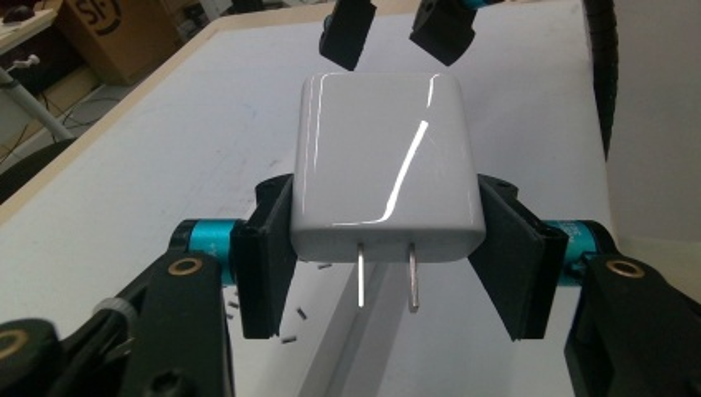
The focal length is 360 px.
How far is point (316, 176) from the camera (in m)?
0.093
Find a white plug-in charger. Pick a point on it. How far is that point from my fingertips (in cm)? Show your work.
Where the fingertips would meet: pixel (381, 222), depth ≈ 11.4 cm
White plug-in charger: pixel (387, 204), depth ≈ 8.9 cm
Forward = object depth - fingertip depth = 8.9 - 11.4 = -2.5 cm
Right of the fingertips ≈ 0.0 cm
Down from the fingertips ≈ -0.6 cm
Total distance = sqrt(forward^2 + right^2 + down^2) = sqrt((-2.5)^2 + 0.0^2 + (-0.6)^2) = 2.6 cm
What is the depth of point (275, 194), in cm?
9.1
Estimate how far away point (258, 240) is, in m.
0.074
